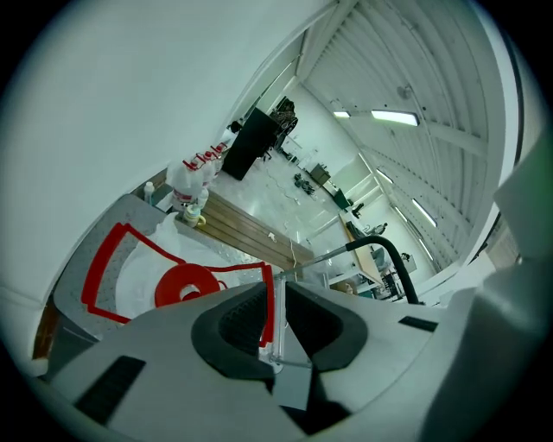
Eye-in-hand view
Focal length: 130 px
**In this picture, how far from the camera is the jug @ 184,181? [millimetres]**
883 millimetres.

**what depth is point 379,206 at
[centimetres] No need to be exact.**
550 centimetres.

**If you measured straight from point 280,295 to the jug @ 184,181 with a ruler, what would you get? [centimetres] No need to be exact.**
108 centimetres.

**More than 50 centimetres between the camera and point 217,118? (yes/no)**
Yes.

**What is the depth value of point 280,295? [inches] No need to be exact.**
29 inches.

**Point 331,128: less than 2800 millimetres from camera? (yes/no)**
No.

